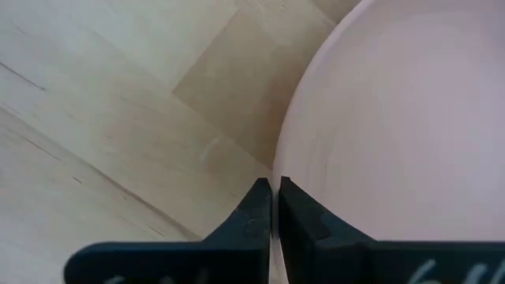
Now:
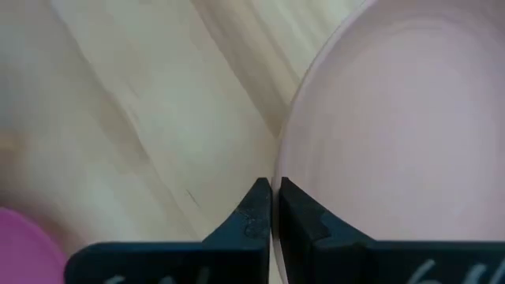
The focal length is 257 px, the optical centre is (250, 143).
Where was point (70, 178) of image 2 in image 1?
out of view
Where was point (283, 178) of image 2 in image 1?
on the gripper
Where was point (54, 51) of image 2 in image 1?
out of view
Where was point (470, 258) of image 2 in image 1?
on the gripper
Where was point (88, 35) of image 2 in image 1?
out of view
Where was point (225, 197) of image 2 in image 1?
[110, 54]
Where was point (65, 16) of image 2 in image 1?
out of view
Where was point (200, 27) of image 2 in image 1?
out of view
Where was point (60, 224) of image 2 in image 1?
out of view
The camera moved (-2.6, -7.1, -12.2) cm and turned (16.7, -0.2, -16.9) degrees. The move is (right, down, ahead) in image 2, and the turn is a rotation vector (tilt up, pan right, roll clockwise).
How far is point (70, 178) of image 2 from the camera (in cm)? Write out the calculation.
In image 1: out of view, so can't triangulate
Estimated depth ≈ 22.2 cm
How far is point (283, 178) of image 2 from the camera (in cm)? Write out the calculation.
In image 1: it moves with the camera, so can't triangulate
Estimated depth ≈ 10.4 cm
